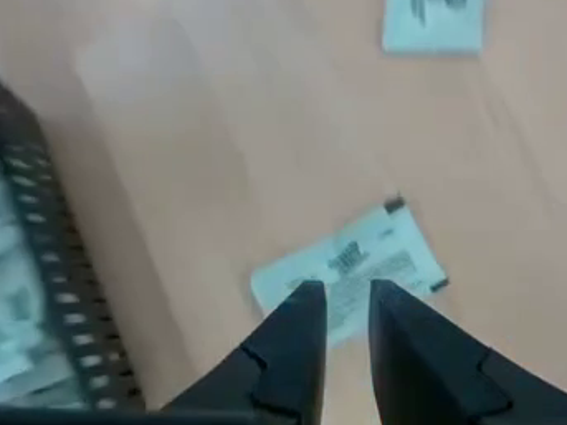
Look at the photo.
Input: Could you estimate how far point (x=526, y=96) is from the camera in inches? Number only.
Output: 7.3
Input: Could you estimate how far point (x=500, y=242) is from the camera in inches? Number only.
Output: 7.1
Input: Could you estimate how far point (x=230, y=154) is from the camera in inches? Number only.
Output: 8.0
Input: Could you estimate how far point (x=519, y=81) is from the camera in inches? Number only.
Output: 7.3
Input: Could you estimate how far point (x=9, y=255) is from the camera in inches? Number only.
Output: 7.9
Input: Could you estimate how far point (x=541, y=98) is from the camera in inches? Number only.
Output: 7.2
